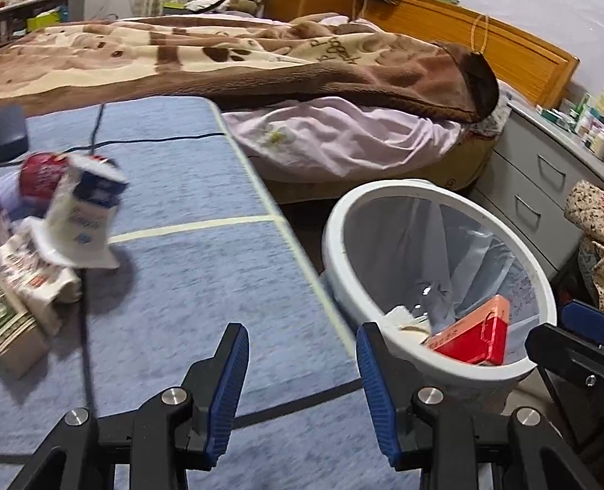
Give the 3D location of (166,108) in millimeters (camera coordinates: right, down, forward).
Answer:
(-184, -184, 405)

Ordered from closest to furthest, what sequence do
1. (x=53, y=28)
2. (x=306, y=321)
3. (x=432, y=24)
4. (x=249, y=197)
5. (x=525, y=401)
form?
(x=306, y=321)
(x=249, y=197)
(x=525, y=401)
(x=53, y=28)
(x=432, y=24)

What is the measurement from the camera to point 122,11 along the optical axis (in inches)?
71.70

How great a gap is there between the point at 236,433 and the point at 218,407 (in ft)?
0.328

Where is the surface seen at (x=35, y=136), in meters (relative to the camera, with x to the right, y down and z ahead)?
(-0.336, -0.136, 0.311)

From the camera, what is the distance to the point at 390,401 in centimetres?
7.6

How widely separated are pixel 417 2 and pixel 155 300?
75.54 inches

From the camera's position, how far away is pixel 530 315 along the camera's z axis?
0.282 meters

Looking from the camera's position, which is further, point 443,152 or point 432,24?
point 432,24

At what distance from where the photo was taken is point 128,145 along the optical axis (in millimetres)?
325

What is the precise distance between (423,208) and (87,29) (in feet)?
4.676

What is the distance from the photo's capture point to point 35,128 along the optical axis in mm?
325

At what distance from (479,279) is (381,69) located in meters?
0.666

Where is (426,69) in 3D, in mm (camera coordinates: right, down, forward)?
(361, -509, 839)

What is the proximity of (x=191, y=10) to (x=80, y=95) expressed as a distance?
1834 millimetres

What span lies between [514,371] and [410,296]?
0.193 metres

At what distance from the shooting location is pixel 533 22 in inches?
36.60

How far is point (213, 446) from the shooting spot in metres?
0.063

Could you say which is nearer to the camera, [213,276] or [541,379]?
[213,276]

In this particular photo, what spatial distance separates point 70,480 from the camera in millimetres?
42

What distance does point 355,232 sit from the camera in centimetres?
33.3

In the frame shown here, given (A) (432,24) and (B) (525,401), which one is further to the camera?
(A) (432,24)

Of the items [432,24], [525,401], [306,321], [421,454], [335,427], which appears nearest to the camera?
[421,454]
